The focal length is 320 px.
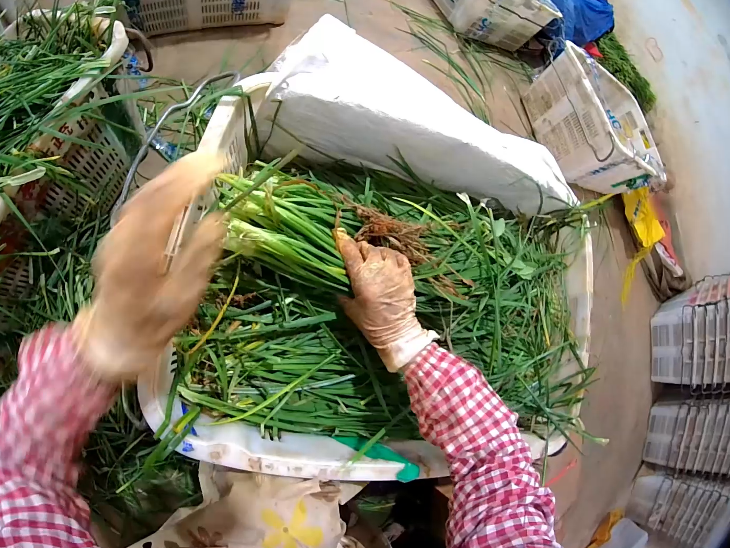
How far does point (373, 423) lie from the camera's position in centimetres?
43.1

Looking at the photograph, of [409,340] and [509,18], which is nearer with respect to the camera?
[409,340]

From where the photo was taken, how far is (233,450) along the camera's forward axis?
276 mm

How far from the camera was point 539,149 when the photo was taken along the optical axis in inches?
20.21

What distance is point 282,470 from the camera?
0.290 meters

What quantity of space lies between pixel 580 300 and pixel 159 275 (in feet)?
2.126

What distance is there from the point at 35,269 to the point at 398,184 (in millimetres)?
726

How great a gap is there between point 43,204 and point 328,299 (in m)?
0.493

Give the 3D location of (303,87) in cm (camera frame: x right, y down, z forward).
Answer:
(-7.2, -23.6, 35.3)

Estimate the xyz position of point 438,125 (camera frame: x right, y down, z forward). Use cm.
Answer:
(11.0, -20.9, 41.7)

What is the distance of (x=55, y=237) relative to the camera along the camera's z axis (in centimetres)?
36.9

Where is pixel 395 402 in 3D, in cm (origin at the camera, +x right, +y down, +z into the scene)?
(4.8, 18.9, 44.9)

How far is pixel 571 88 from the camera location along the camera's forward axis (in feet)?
2.670

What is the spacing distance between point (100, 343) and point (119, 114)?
50.5 centimetres

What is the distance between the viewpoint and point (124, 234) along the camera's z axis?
140 millimetres

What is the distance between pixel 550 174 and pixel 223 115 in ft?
1.781

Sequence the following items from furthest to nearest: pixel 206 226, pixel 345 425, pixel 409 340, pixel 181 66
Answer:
pixel 181 66 → pixel 345 425 → pixel 409 340 → pixel 206 226

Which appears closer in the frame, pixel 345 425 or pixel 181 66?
pixel 345 425

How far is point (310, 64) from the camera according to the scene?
345mm

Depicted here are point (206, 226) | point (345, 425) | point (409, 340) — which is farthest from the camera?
point (345, 425)

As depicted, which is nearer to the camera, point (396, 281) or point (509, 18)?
point (396, 281)

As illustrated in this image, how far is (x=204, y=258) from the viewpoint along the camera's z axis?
17.4cm

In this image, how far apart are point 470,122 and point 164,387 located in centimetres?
55.5
